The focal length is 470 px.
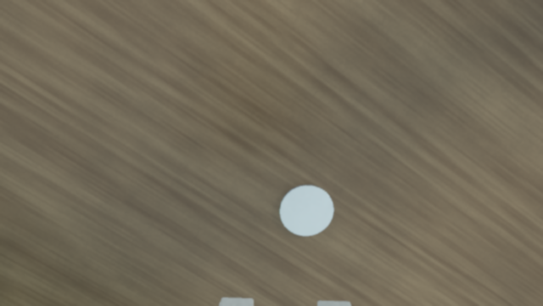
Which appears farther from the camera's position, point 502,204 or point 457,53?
point 502,204

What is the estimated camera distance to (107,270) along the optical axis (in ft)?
0.76

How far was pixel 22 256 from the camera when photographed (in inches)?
8.94

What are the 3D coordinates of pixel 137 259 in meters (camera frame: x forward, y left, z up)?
(0.230, 0.065, -0.052)

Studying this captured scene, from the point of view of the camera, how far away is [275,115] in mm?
213

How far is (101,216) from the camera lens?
0.22 m

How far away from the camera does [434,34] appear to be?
8.14 inches

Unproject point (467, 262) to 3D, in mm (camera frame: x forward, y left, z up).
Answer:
(238, -99, -55)

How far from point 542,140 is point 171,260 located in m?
0.18

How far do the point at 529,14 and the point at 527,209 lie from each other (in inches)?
3.63

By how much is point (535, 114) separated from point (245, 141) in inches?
5.29

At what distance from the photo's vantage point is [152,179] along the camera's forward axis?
21.9 centimetres

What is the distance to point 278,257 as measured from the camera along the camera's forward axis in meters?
0.23

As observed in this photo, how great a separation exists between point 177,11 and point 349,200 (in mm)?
116

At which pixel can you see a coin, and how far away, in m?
(306, 210), 0.224 m

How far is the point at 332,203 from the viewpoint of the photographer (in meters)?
0.22

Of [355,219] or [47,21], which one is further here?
[355,219]
